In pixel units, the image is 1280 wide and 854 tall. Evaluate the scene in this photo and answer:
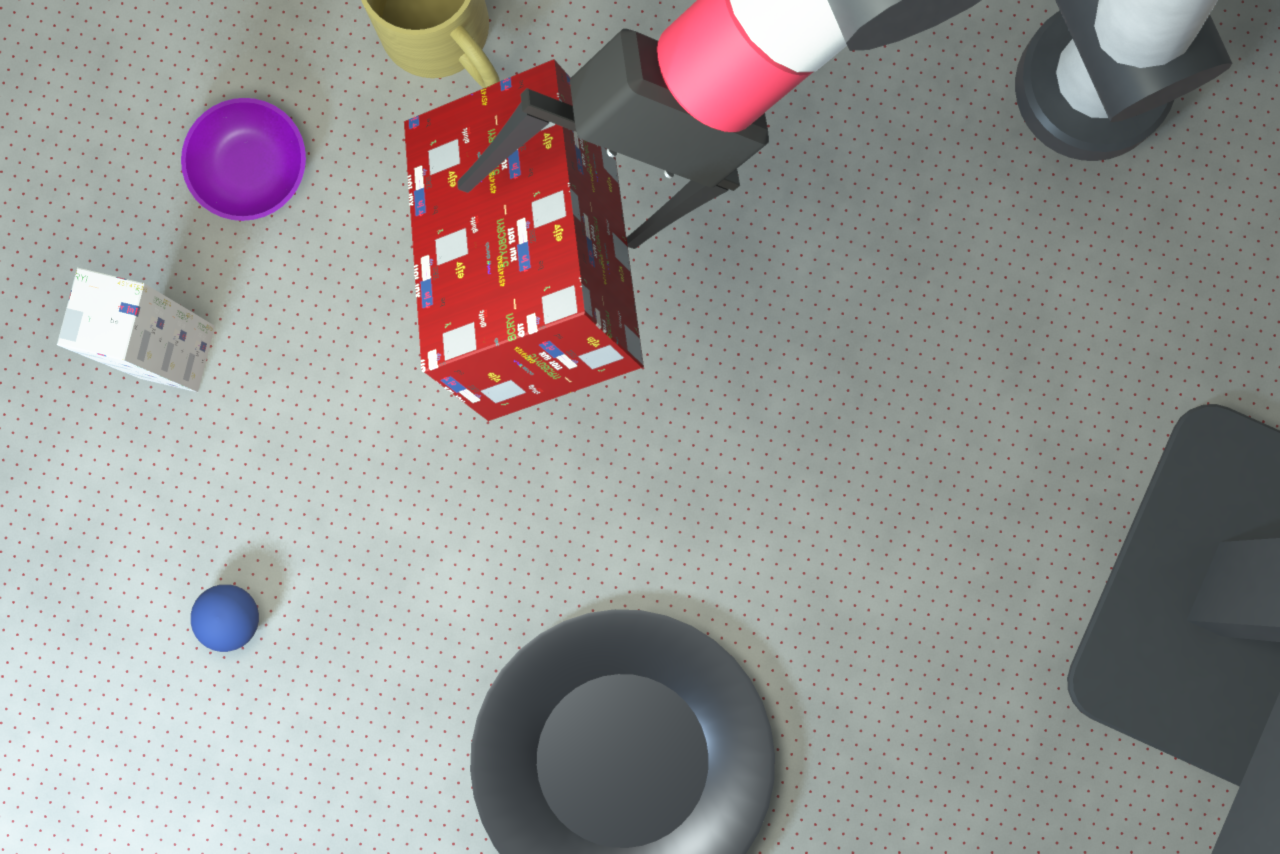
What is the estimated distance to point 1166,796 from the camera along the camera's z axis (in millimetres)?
1230

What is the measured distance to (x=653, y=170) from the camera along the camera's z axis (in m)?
1.26

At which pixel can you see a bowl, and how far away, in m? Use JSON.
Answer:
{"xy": [243, 159], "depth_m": 1.258}

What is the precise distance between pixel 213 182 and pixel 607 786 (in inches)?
18.43

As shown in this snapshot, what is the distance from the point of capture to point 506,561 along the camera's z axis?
4.073 ft

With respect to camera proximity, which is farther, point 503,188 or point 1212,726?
point 1212,726

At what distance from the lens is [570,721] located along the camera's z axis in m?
1.23

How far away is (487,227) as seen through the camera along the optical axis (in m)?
0.93

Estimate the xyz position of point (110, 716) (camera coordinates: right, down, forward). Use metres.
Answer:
(-0.340, 0.186, 1.233)

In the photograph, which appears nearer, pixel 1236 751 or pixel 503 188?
pixel 503 188

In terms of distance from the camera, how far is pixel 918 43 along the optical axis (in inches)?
49.96

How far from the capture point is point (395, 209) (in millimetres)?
1260

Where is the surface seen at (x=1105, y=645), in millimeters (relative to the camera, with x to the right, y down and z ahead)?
(298, 140, 1227)

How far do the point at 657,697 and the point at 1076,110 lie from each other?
46.2 cm

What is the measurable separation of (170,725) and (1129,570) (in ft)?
2.04

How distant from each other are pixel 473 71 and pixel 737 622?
394 millimetres

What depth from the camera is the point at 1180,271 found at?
1.26 meters

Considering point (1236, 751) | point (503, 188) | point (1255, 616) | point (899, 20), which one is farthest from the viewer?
point (1236, 751)
